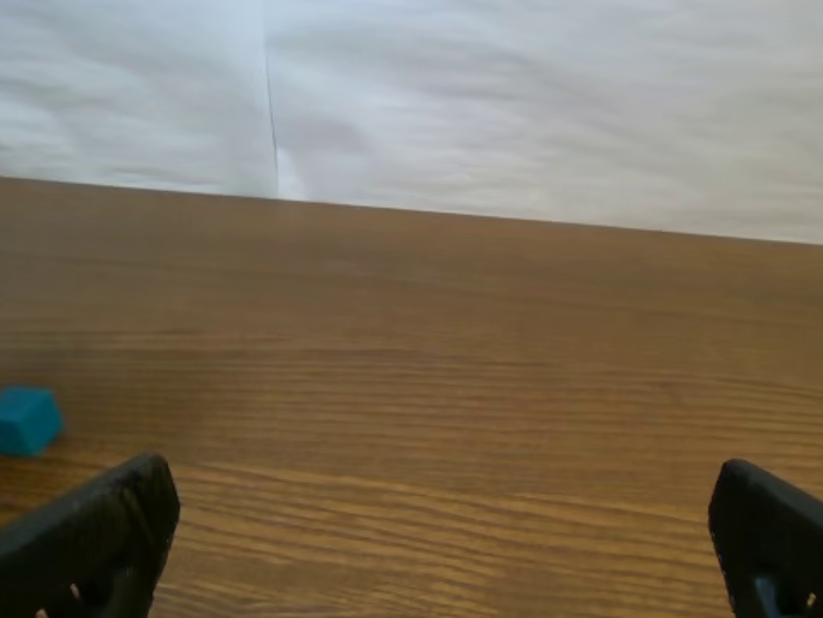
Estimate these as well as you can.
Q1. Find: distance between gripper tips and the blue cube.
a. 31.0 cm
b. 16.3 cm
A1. a

